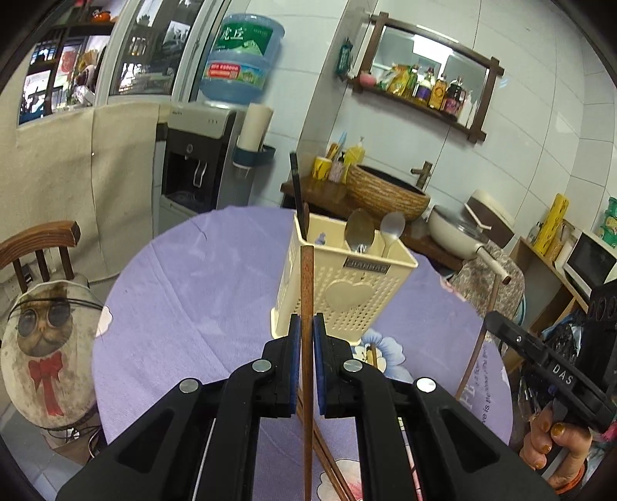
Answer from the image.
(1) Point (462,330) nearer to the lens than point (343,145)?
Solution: Yes
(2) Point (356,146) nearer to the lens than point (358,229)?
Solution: No
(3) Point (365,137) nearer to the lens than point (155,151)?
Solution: No
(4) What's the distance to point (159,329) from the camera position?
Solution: 24.6 cm from the camera.
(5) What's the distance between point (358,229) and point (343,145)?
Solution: 105.4 cm
